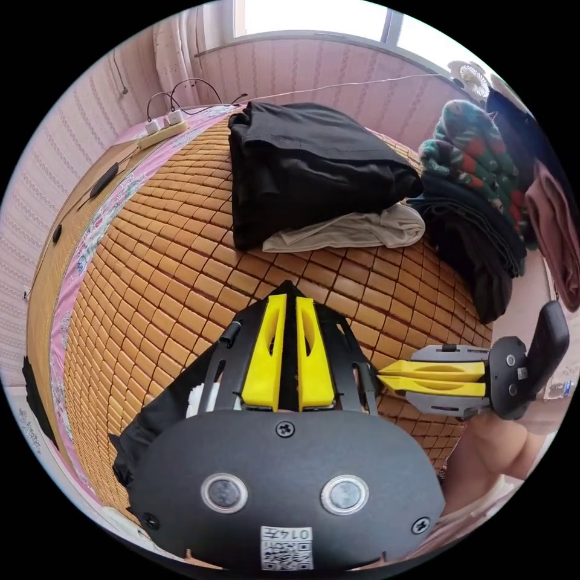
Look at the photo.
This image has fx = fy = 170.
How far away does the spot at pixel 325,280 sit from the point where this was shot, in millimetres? 238 mm
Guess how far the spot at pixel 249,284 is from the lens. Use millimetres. 235 mm
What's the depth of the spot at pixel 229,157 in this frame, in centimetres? 30.8 cm
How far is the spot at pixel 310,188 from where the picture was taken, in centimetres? 15.6 cm
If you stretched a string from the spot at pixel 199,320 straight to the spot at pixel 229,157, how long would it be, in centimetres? 37.2 cm
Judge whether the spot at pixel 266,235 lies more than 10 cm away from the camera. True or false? true
